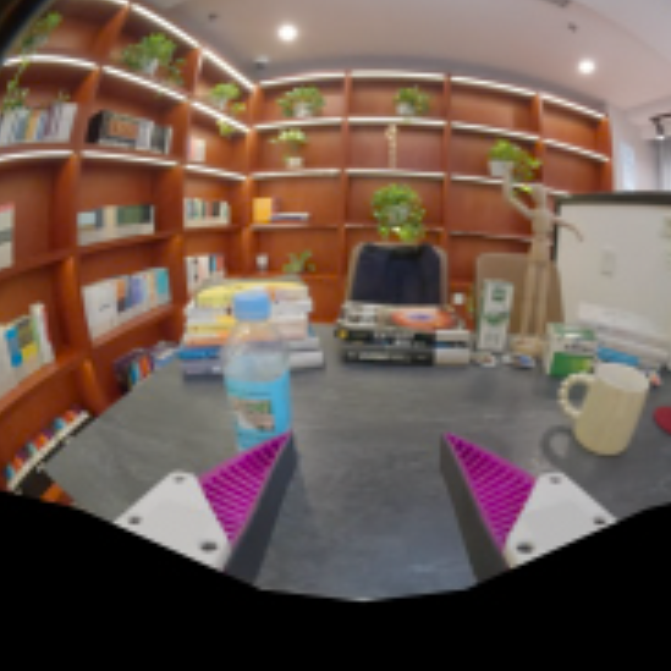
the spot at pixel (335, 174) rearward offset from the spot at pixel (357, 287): 110.6 centimeters
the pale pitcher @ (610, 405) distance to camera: 22.9 centimeters
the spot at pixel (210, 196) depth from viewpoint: 226.6 centimeters
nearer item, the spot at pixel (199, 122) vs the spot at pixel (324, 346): the spot at pixel (324, 346)
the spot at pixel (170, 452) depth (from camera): 29.8 centimeters
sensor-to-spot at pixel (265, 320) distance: 28.1 centimeters
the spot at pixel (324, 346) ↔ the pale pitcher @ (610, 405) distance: 47.6 centimeters
